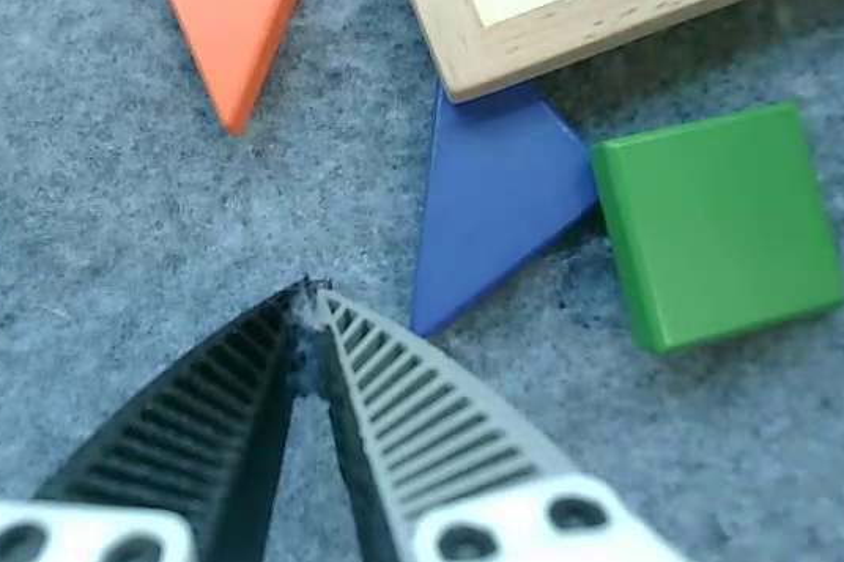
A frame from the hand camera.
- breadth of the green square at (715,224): 0.03 metres
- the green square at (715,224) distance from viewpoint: 0.11 metres
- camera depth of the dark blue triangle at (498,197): 0.12 metres
